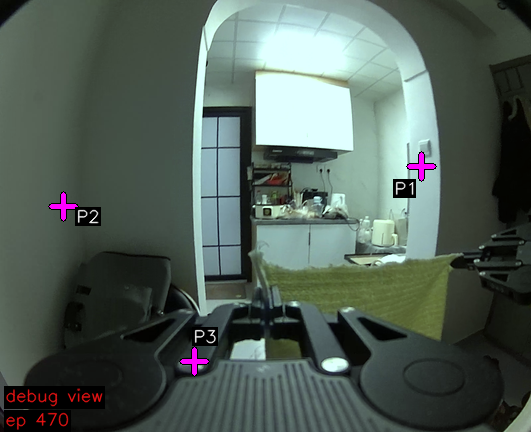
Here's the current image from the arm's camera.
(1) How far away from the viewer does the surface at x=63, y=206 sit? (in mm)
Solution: 655
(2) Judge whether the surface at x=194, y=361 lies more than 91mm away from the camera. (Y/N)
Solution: N
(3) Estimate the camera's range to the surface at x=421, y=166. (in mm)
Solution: 1106
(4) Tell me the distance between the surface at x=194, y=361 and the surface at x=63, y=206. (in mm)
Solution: 925
